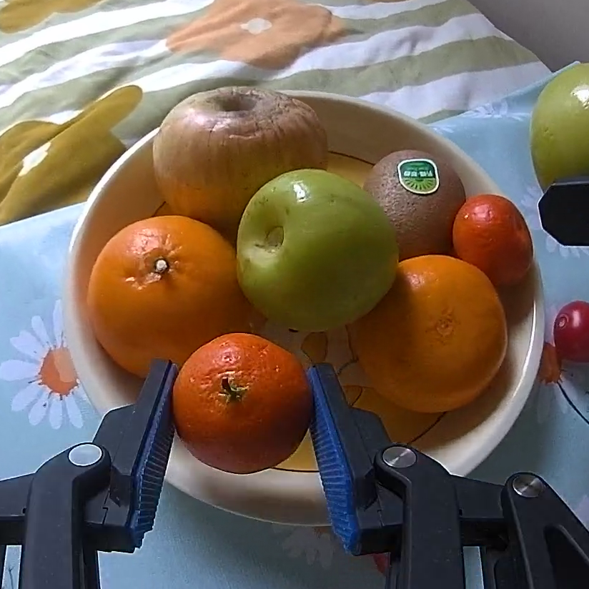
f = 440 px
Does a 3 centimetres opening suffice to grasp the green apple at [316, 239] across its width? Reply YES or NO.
NO
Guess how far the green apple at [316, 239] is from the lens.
~12.5 centimetres
